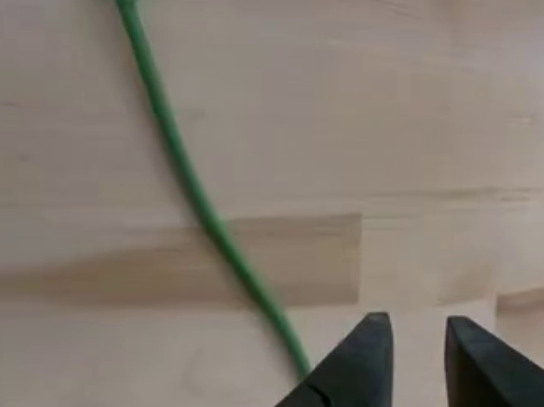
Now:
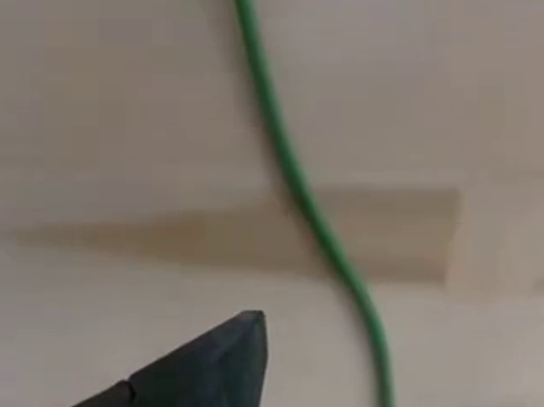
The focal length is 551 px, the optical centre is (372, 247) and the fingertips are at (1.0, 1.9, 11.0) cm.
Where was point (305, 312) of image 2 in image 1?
[230, 344]
